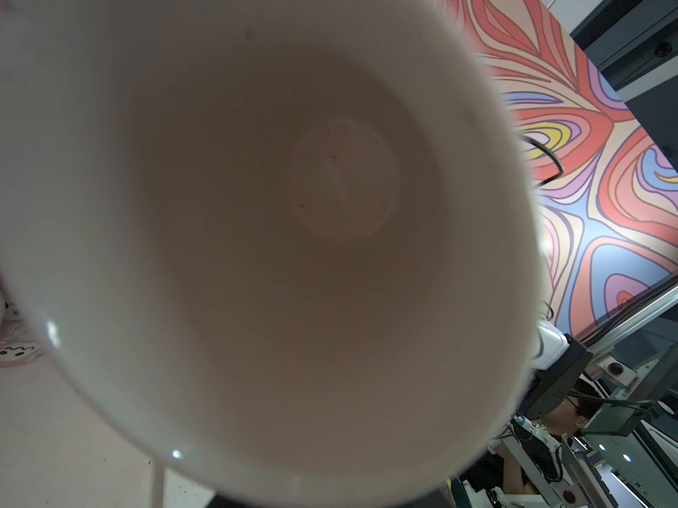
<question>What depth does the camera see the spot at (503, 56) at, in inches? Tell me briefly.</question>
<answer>Roughly 26.6 inches.</answer>
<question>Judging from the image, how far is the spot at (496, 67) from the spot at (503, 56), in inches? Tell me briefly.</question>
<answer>Close to 1.0 inches.</answer>
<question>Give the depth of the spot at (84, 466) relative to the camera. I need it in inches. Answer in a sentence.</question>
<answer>The camera is 9.4 inches from the spot at (84, 466).</answer>
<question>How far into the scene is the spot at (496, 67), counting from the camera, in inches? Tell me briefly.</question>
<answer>26.7 inches from the camera.</answer>
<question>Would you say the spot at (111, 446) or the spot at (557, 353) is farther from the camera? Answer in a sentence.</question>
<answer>The spot at (557, 353) is the farther one.</answer>
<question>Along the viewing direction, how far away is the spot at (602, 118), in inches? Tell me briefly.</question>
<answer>Around 26.2 inches.</answer>
